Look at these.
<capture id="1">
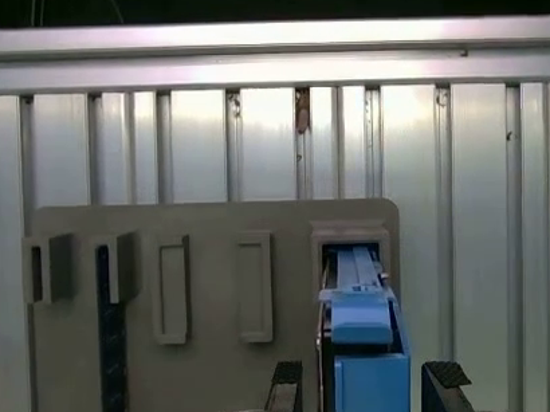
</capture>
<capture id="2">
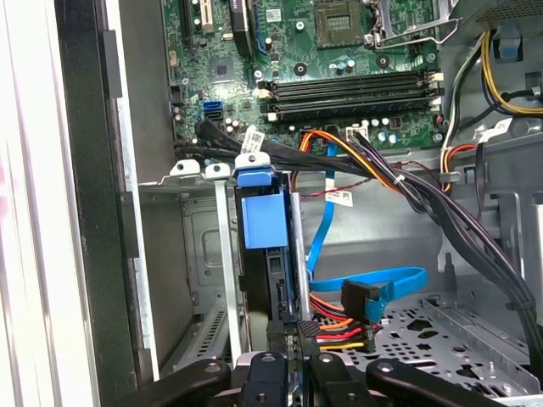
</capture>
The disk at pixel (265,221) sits 6.7 inches from the camera.
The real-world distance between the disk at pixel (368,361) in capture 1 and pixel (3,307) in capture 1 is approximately 10.3 inches.
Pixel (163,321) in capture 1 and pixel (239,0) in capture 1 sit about 38.2 inches from each other.
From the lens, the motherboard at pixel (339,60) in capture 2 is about 12.0 inches away.
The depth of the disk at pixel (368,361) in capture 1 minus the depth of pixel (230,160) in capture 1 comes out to -6.5 inches.
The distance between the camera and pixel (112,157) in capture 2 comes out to 6.1 inches.
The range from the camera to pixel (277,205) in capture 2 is 6.7 inches.
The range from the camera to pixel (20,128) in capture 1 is 12.7 inches.
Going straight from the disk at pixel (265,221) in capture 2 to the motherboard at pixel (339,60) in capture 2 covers 8.1 inches.
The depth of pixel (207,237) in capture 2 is 12.8 inches.
